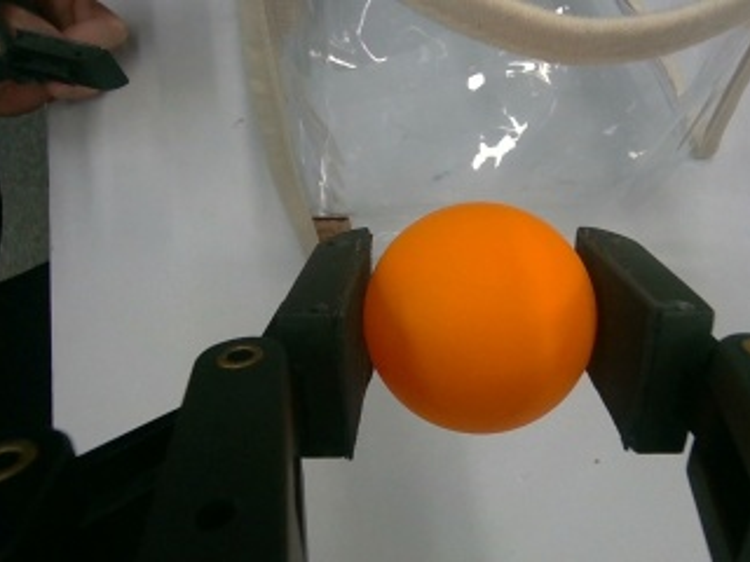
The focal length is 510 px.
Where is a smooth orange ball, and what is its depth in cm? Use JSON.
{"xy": [481, 312], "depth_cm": 8.3}
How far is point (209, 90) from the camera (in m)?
0.34
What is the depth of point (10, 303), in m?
0.44
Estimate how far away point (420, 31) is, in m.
0.34
